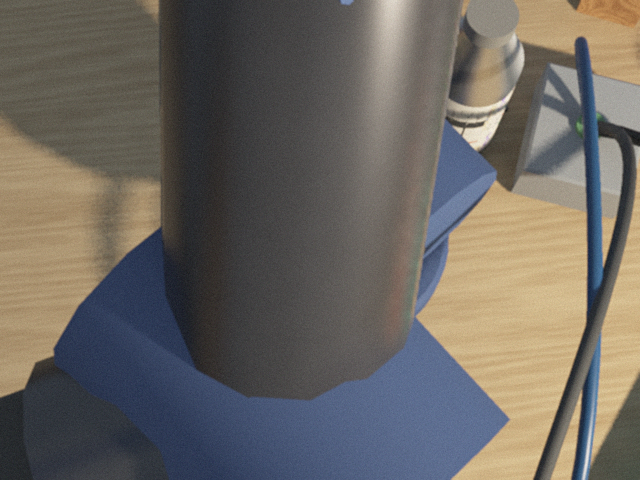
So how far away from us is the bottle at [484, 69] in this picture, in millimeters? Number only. 610
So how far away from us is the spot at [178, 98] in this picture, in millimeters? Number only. 251
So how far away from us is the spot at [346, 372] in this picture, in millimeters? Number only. 283
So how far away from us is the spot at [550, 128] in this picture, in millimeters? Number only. 692
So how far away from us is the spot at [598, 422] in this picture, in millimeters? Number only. 682
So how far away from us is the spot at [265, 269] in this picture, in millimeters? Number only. 259
